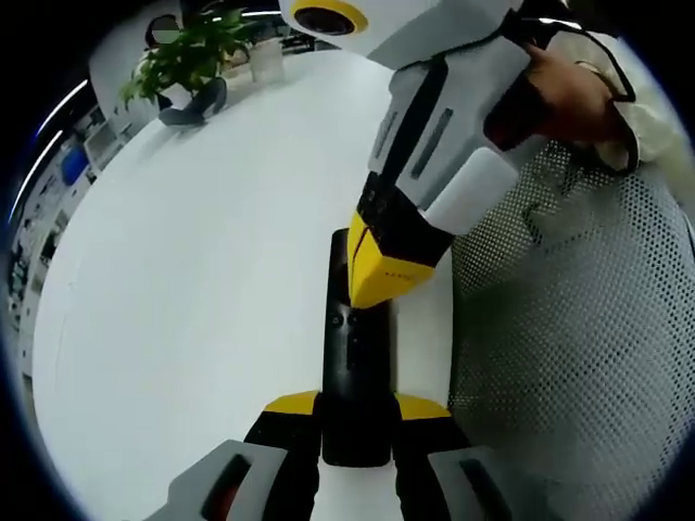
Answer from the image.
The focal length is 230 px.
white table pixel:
x=196, y=271
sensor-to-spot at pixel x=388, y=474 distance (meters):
0.100
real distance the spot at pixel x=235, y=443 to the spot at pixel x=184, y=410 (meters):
0.112
